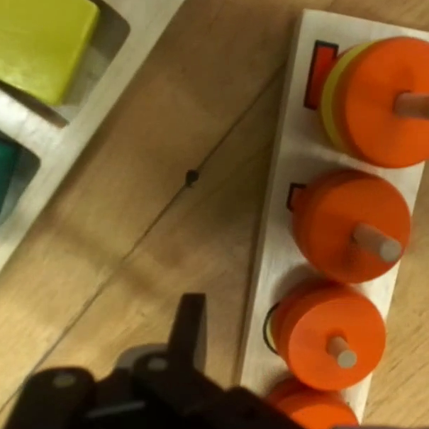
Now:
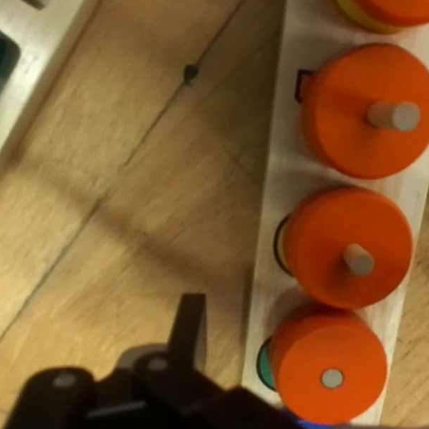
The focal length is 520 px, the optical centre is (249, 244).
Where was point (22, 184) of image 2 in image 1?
[29, 272]
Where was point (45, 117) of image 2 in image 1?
[55, 212]
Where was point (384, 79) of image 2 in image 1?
[368, 205]
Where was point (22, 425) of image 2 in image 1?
on the gripper
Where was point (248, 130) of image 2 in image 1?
[241, 225]
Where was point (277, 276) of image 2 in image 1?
[265, 356]
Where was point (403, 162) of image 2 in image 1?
[381, 271]
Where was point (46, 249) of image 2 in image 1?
[49, 330]
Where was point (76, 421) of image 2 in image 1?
on the gripper
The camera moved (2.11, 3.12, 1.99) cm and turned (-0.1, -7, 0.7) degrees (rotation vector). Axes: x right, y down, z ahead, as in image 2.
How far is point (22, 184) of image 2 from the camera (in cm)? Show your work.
In image 1: (29, 272)
Lens distortion: small
Without the rotation = (29, 272) rotated by (0.1, 7, -0.7) degrees = (101, 272)
Parallax in y = 272 − 184 = 88 px
Pixels from centre = 272 − 244 = 28 px
Depth = (focal length × move down − pixels from centre × move ahead) ÷ parallax = (520 × 3.12 − 28 × 1.99) ÷ 88 = (1622.4 − 55.72) ÷ 88 = 1566.68 ÷ 88 = 17.8 cm
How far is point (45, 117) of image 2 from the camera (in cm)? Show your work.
In image 1: (55, 212)
Lens distortion: small
Without the rotation = (55, 212) rotated by (0.1, 7, -0.7) degrees = (124, 214)
Parallax in y = 214 − 117 = 97 px
Pixels from centre = 214 − 244 = -30 px
Depth = (focal length × move down − pixels from centre × move ahead) ÷ parallax = (520 × 3.12 − (-30) × 1.99) ÷ 97 = (1622.4 − (-59.7)) ÷ 97 = 1682.1 ÷ 97 = 17.3 cm
